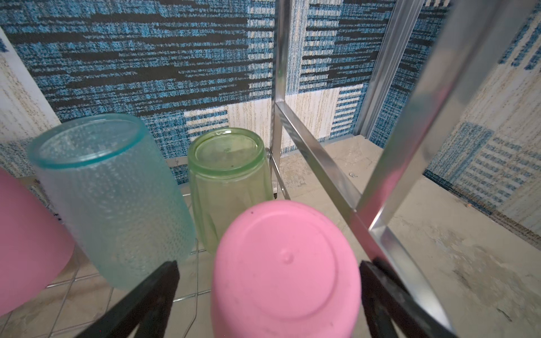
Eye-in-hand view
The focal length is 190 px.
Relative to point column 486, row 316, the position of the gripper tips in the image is higher.
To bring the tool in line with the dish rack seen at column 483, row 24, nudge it right.
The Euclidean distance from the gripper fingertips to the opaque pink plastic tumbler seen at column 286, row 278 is 2.7 cm.
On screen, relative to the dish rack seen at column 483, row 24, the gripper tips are lower.
